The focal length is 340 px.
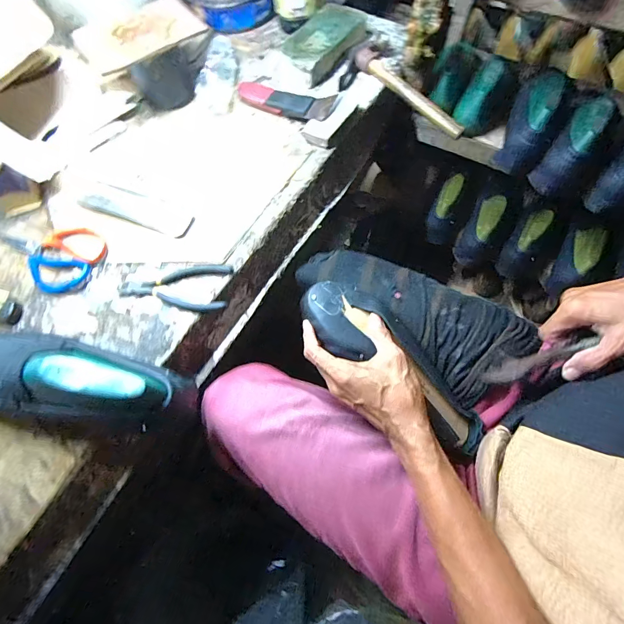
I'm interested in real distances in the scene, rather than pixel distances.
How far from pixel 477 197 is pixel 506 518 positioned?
0.735 m

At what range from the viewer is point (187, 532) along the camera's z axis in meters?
0.756

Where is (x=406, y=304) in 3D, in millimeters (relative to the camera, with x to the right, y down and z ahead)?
(127, -10, 464)

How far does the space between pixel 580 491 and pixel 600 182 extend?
55.5 cm

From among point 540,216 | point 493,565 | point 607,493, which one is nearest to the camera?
point 607,493

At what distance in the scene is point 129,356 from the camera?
42.2 cm

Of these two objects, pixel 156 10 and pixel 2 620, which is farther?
pixel 156 10

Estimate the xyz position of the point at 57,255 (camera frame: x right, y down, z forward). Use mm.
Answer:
(-362, -80, 490)

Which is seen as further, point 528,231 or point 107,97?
point 528,231

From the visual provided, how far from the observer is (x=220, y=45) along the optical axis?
63.7 centimetres

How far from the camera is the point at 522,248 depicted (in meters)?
0.771

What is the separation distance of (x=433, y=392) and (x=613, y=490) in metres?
0.203

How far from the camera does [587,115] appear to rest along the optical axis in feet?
1.847

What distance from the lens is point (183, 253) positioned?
0.485 metres

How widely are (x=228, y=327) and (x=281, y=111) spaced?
0.379 meters

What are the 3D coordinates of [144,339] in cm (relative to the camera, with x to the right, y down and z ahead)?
(-21.1, 3.5, 43.5)

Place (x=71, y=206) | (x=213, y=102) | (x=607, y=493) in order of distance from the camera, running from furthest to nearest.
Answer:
(x=213, y=102)
(x=71, y=206)
(x=607, y=493)

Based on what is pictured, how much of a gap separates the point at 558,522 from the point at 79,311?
564 mm

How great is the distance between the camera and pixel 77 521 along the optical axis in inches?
15.45

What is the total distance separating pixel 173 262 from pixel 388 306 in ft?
0.988

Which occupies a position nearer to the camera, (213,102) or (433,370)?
(433,370)

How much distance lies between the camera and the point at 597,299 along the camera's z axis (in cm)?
36.2

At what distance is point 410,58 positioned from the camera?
59.4 cm
